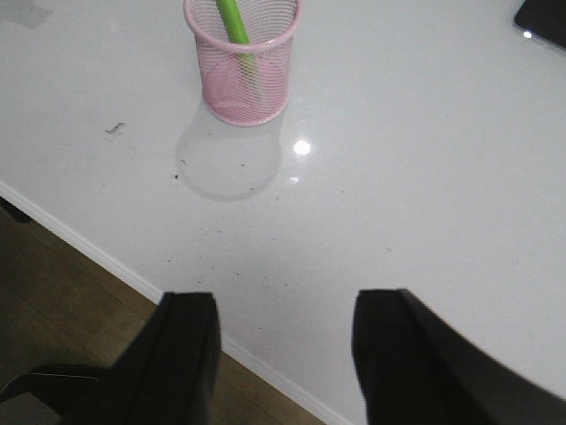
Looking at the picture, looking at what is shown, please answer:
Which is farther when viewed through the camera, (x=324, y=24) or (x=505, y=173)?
(x=324, y=24)

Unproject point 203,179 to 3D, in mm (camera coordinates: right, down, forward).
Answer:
(-68, -28, 386)

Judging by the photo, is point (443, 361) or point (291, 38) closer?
point (443, 361)

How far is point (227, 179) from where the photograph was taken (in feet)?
1.273

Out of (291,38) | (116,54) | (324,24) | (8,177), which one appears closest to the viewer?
(291,38)

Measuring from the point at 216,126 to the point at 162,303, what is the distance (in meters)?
0.322

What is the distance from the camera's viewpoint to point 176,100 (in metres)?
0.418

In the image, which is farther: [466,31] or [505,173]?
[466,31]

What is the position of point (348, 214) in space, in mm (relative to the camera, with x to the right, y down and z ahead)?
(55, 2, 382)

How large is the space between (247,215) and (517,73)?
1.015 feet

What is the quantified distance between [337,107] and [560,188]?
20.8cm

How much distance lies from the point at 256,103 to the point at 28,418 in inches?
27.03

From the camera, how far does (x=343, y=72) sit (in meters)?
0.445

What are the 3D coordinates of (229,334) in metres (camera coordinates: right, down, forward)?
(-0.039, 0.090, 0.336)

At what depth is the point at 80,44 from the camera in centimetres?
43.8

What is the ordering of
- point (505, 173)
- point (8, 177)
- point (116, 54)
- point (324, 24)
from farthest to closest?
point (324, 24), point (116, 54), point (505, 173), point (8, 177)

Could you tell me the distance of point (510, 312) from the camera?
356 mm

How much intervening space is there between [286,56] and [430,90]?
0.161m

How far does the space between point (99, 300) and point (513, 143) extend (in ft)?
3.078

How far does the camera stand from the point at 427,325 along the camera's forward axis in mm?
94

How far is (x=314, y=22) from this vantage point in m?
0.470

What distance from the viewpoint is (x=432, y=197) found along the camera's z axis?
394mm

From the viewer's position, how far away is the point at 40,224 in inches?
14.32
